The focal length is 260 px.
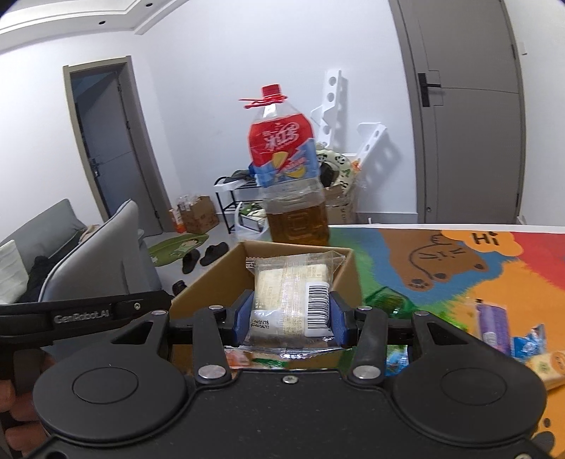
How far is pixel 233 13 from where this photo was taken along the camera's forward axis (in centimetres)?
151.3

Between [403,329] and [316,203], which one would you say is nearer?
[403,329]

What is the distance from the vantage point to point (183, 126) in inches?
88.02

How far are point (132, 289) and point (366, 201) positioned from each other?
1.729m

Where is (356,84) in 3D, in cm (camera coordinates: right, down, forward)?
(44.0, -99.3, 152.1)

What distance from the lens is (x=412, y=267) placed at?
1.208 ft

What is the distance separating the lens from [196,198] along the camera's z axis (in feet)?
8.145

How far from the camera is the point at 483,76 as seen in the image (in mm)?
1118

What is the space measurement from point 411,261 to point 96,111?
3.152 m

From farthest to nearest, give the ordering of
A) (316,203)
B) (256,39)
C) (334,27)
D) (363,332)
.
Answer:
(256,39) > (334,27) > (316,203) > (363,332)

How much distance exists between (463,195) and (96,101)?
11.629 ft

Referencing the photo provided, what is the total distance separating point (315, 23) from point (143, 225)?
103.60 inches

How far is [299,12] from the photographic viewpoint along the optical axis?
4.512ft

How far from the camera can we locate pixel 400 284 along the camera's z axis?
34.5 centimetres

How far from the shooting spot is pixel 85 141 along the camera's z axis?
2212mm

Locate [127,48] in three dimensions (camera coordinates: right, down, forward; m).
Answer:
(-1.647, -1.870, 1.789)

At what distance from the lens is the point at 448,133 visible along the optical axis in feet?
4.676

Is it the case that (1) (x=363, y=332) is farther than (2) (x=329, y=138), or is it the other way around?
(2) (x=329, y=138)

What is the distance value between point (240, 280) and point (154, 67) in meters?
2.719

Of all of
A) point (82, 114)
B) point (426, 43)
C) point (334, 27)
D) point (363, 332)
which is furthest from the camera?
point (82, 114)

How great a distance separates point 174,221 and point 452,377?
9.194 feet

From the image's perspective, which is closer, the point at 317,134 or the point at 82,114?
the point at 317,134

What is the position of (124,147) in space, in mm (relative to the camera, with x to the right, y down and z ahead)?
(-1745, -905, 2283)
